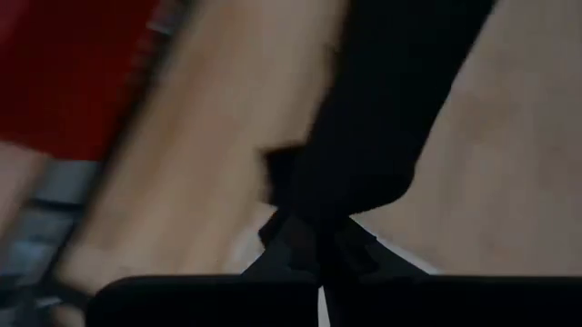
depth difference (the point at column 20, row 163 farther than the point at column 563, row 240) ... 7.4 cm.
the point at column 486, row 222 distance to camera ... 42.8 cm.
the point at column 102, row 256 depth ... 45.6 cm.
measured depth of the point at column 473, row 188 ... 44.1 cm.
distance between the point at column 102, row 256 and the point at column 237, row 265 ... 21.7 cm.
